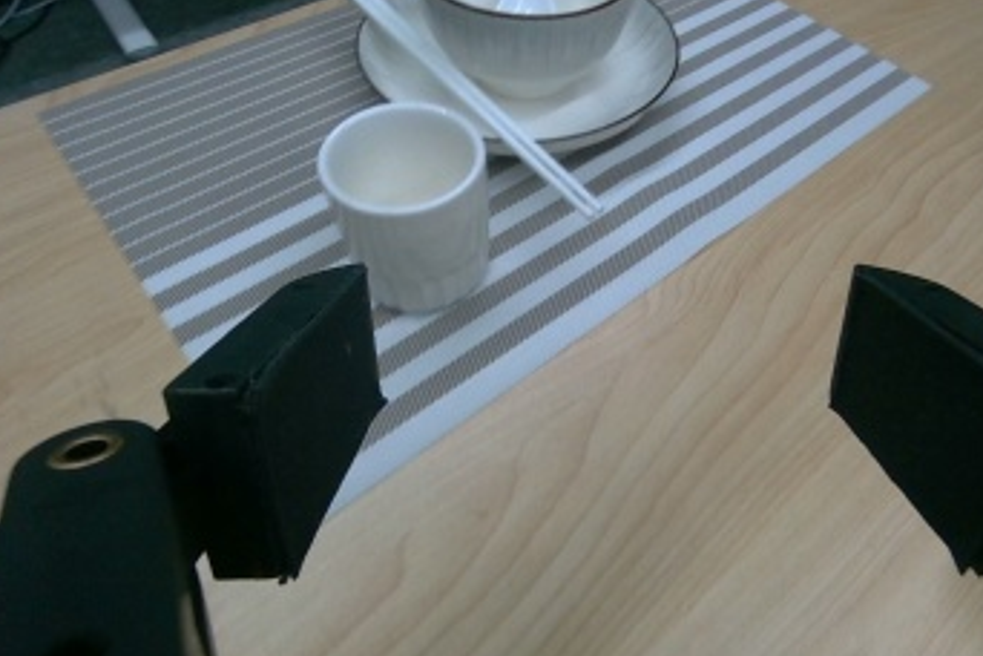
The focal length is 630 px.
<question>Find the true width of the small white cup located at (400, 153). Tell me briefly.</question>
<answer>The width across the small white cup located at (400, 153) works out to 5.9cm.</answer>
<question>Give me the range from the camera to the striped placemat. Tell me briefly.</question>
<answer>Relative to the camera, the striped placemat sits at a depth of 33.6cm.</answer>
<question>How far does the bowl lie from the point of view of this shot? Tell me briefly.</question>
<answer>In this image, the depth of the bowl is roughly 30.4cm.</answer>
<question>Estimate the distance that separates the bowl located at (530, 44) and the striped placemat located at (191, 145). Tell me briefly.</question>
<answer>The bowl located at (530, 44) and the striped placemat located at (191, 145) are 19.3cm apart.</answer>
